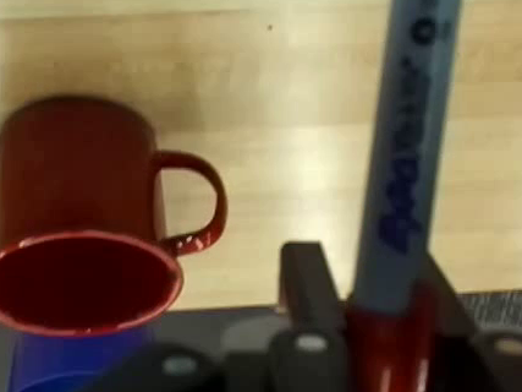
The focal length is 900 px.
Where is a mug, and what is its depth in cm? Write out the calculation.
Location: (83, 275)
Opposite edges: (92, 335), (120, 105)
Size in pixels = √((120 − 92)² + (335 − 105)²) = 232 px
Real size ≈ 11.0 cm
Distance = focal length × real size ÷ size in pixels = 900 × 11.0 ÷ 232 = 42.7 cm
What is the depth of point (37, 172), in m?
0.401
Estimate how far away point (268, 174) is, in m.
0.500
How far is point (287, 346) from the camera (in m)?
0.127
